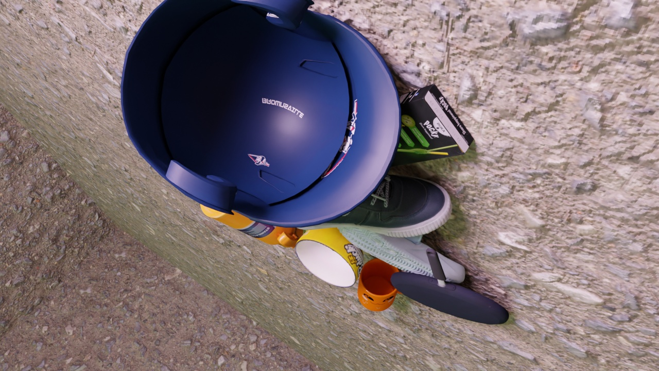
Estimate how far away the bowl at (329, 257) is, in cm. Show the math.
Edges: (304, 232), (356, 280)
True size across the view ≈ 12.0 cm
Size in the image = √((356 − 304)² + (280 − 232)²) = 71 px
Focal length ≈ 470 px
Depth = focal length × true size / size in the image = 470 × 12.0 / 71 = 79.4 cm
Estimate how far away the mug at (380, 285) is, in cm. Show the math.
Edges: (377, 258), (377, 311)
True size across the view ≈ 10.4 cm
Size in the image = 311 − 258 = 53 px
Depth = focal length × true size / size in the image = 470 × 10.4 / 53 = 92.2 cm
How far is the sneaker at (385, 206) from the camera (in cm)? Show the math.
Edges: (301, 227), (451, 204)
True size across the view ≈ 19.7 cm
Size in the image = √((451 − 301)² + (227 − 204)²) = 152 px
Depth = focal length × true size / size in the image = 470 × 19.7 / 152 = 60.9 cm
